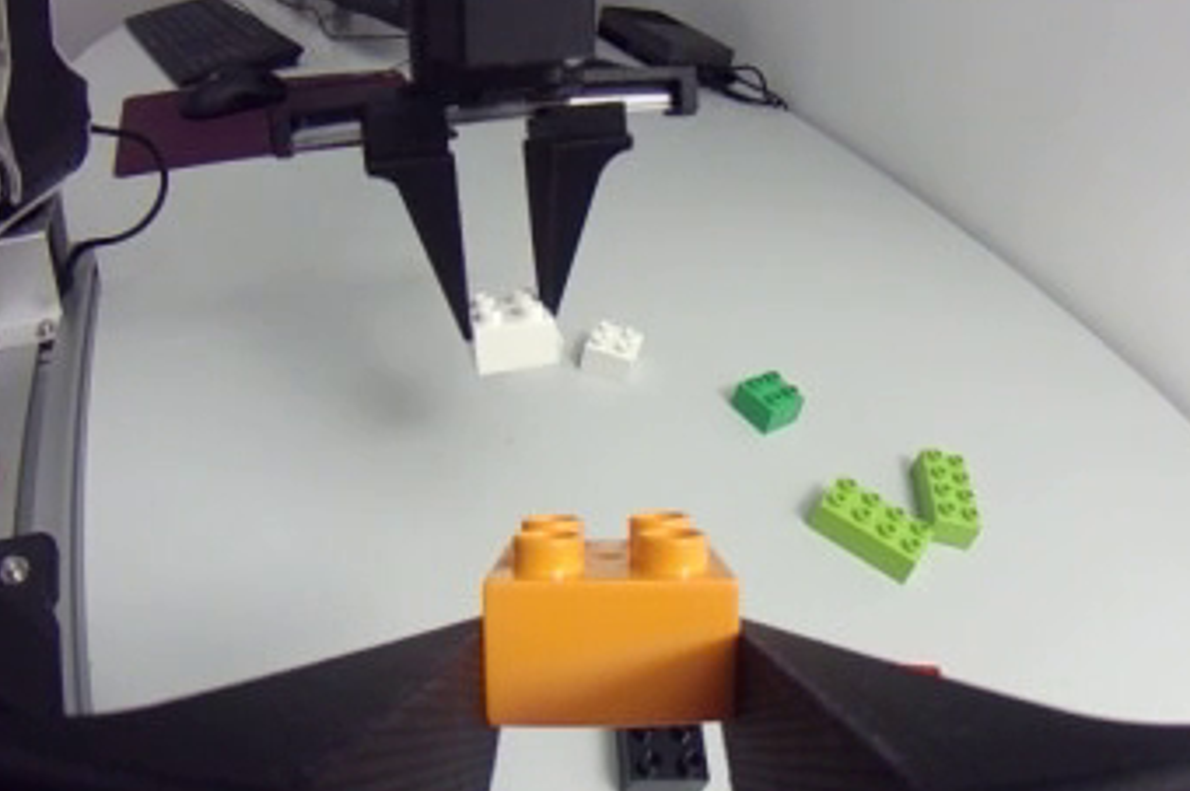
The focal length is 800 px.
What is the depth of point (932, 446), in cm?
51.2
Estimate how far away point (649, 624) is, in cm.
9.3
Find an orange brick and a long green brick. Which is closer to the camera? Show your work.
Orange brick: at (610, 610), depth ≈ 9.2 cm
Long green brick: at (869, 523), depth ≈ 41.2 cm
Comparison: 9.2 < 41.2
Closer to the camera: orange brick
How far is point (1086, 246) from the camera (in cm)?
73.0
